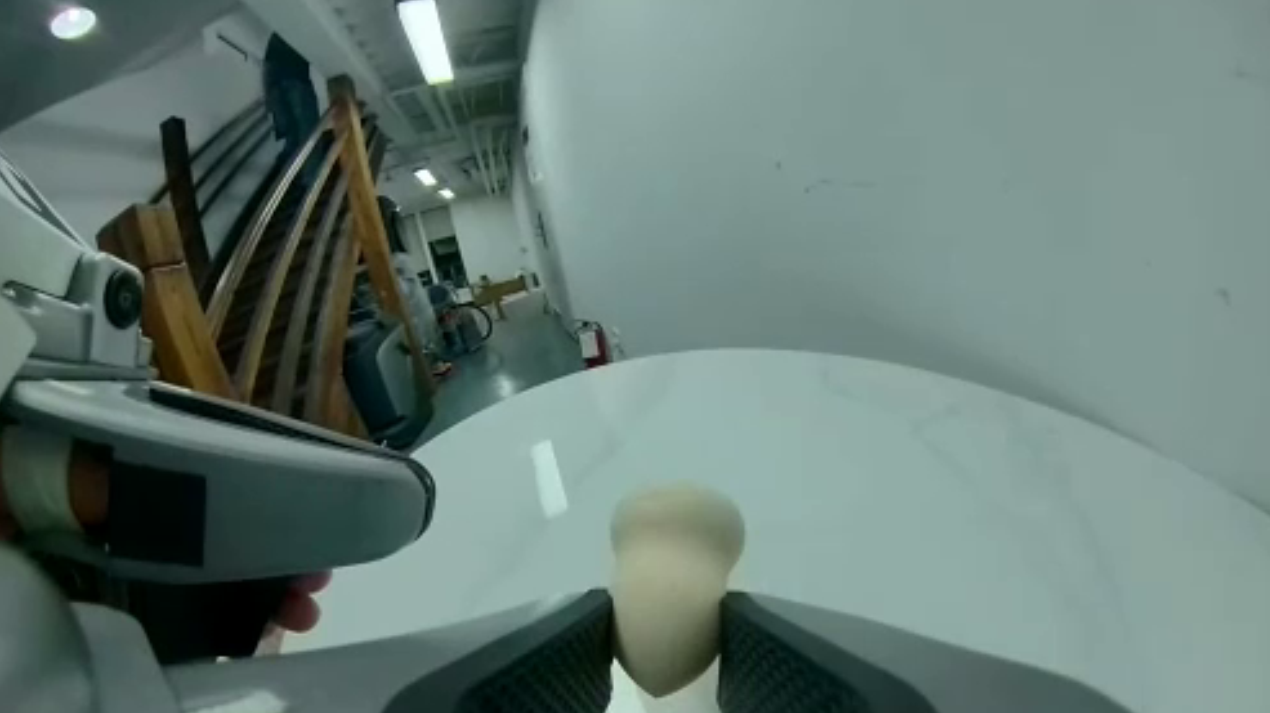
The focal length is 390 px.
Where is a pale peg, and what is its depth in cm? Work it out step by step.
Pixel: (673, 577)
Edges: (611, 590), (725, 590)
Size in the image = 725 - 611 = 114 px
Physical size: about 3.1 cm
Depth = focal length * physical size / size in the image = 390 * 3.1 / 114 = 10.6 cm
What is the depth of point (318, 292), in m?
1.512
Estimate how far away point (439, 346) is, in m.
3.152
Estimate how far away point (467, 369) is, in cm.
307.0
